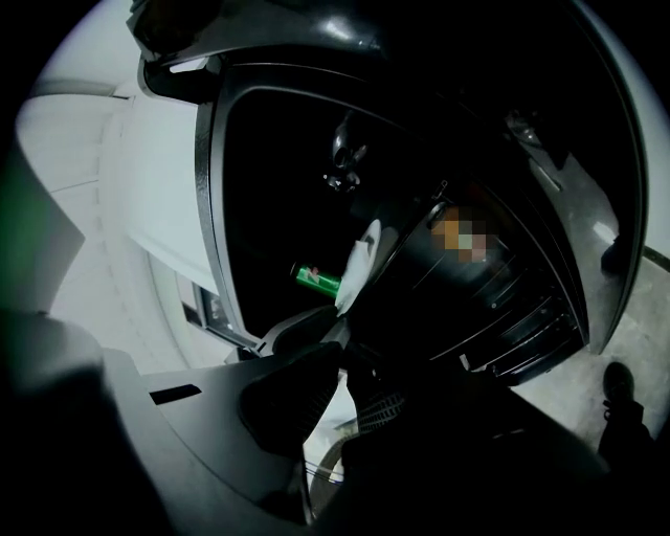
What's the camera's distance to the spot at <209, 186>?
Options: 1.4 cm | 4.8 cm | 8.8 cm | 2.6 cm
8.8 cm
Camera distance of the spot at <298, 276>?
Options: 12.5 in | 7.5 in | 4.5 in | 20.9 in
12.5 in
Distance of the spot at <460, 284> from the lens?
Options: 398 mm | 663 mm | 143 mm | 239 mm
398 mm
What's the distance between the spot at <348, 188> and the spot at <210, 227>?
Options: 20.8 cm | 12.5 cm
12.5 cm
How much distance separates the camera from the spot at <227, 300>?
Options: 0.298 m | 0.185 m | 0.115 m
0.185 m
